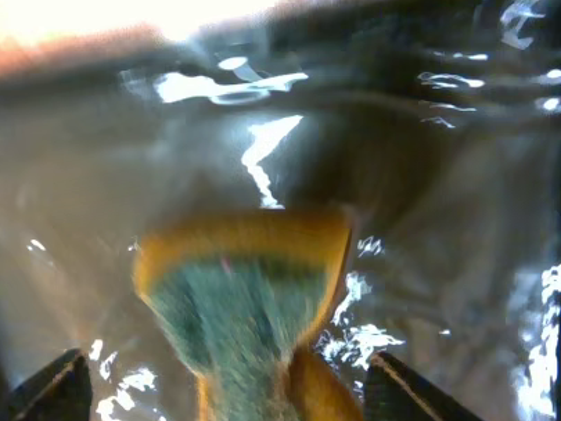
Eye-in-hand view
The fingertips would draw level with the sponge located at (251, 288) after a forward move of 15 millimeters.
